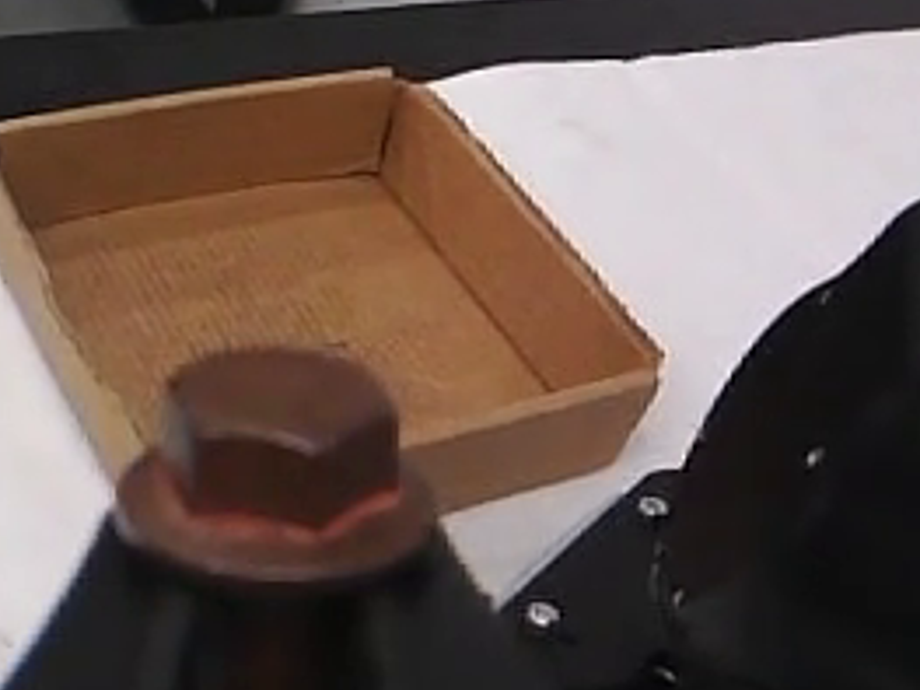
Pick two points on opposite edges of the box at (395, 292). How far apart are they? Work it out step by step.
Actual span ~ 17.3 cm
Endpoints: (38, 340), (593, 266)
Span in pixels = sqrt((593 - 38)**2 + (340 - 266)**2) = 560 px
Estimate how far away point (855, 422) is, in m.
0.233
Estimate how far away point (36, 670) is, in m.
0.092
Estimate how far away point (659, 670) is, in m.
0.293
